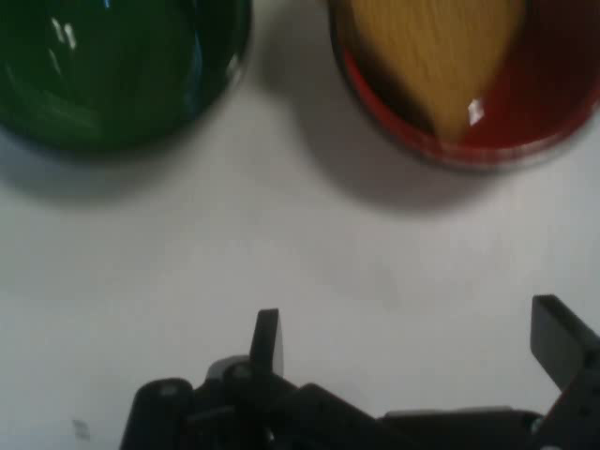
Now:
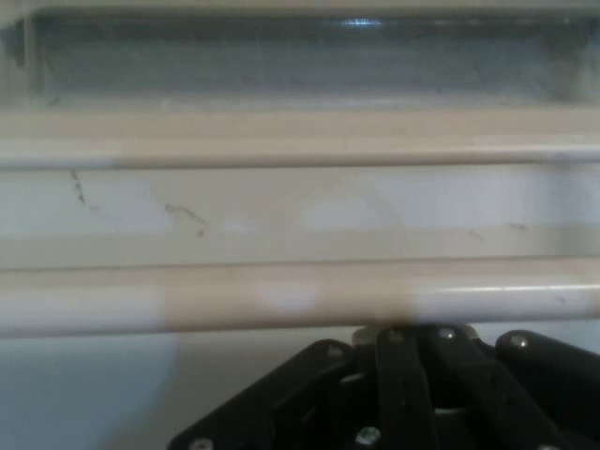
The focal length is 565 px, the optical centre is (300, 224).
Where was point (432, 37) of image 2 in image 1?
out of view
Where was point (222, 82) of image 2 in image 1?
out of view
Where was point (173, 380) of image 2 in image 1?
out of view
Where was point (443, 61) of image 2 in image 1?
out of view
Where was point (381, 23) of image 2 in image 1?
out of view
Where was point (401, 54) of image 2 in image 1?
out of view
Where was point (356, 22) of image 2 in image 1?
out of view
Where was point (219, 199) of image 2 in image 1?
out of view
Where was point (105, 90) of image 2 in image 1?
out of view
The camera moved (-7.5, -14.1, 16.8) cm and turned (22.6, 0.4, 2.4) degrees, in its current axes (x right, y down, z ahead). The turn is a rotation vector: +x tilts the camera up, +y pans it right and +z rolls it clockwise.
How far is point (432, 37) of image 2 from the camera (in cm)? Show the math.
Same point in image 1: out of view, so can't triangulate
Depth ≈ 39.8 cm
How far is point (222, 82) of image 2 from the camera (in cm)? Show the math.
Same point in image 1: out of view, so can't triangulate
Depth ≈ 37.0 cm
